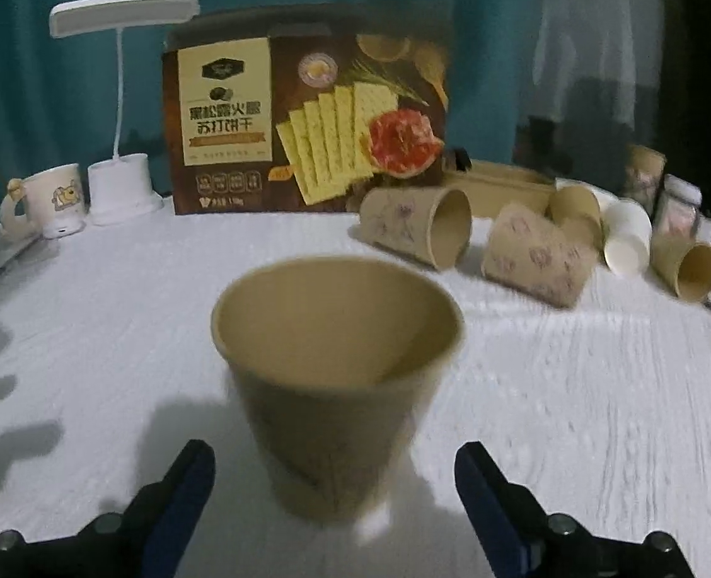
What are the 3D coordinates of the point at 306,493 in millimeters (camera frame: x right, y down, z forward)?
(-16, 69, 117)

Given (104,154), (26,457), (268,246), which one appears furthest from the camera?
(104,154)

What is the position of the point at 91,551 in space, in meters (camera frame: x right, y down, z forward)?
(-0.054, 0.052, 0.051)

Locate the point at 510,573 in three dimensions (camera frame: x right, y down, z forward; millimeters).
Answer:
(36, 61, 63)

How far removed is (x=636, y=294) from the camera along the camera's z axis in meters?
0.324

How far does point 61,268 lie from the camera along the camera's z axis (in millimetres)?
320

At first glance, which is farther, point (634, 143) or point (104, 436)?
point (634, 143)

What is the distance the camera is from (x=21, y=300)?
26.2 cm

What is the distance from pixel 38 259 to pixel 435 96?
1.617 feet

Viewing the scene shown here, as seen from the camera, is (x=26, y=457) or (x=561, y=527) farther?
(x=26, y=457)

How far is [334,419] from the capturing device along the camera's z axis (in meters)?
0.091

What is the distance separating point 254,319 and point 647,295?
1.302 feet

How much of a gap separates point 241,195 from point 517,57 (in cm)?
41.7

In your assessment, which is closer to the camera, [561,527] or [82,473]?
[561,527]

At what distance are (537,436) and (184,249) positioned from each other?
13.54 inches

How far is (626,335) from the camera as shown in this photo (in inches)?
10.16

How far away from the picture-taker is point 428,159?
1.414 ft

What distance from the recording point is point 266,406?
0.314 ft

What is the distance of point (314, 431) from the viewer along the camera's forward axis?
0.094 m

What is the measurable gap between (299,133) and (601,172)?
1.155 m

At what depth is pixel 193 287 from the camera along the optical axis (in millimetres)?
291

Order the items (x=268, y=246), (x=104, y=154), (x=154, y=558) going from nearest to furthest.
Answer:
(x=154, y=558), (x=268, y=246), (x=104, y=154)

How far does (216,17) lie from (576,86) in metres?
1.166
